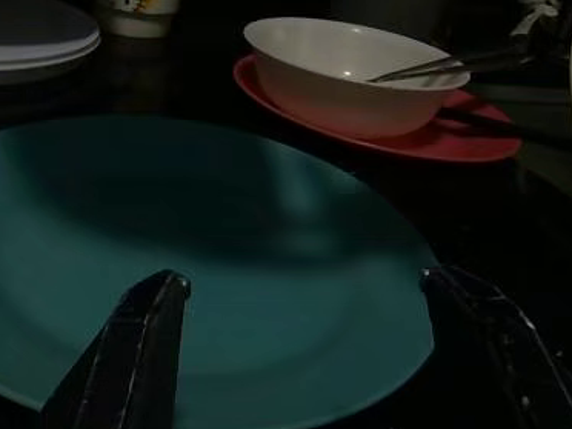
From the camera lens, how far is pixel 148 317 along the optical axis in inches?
3.49

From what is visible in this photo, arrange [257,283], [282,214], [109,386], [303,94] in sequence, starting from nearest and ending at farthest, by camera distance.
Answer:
1. [109,386]
2. [257,283]
3. [282,214]
4. [303,94]

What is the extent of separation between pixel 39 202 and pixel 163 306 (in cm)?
19.3

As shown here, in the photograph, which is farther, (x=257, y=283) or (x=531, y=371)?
(x=257, y=283)

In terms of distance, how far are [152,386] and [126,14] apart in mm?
487

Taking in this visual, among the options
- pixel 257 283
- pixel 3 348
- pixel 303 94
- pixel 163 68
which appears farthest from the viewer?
pixel 163 68

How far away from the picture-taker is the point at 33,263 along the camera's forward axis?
0.232 metres

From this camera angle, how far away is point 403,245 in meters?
0.279

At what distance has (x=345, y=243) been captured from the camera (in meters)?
0.283

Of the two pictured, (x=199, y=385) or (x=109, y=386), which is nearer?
(x=109, y=386)

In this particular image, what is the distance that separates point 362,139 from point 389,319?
18.4cm

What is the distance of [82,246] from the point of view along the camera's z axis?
0.816 ft

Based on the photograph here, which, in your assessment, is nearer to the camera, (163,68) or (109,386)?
(109,386)

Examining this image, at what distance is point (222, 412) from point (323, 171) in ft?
0.562

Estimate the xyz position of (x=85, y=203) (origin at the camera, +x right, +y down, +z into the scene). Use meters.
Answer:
(-0.089, -0.005, 0.274)

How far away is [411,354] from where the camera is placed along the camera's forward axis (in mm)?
211

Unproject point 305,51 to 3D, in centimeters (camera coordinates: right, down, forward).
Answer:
(1.3, -12.2, 46.7)

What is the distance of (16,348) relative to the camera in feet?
0.609

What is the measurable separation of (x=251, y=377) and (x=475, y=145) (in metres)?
0.285

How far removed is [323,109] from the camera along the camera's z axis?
1.244 ft

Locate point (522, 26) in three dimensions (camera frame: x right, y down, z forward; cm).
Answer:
(27.0, -21.6, 72.4)

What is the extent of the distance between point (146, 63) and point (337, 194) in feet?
0.768

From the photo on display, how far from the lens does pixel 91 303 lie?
0.222 m
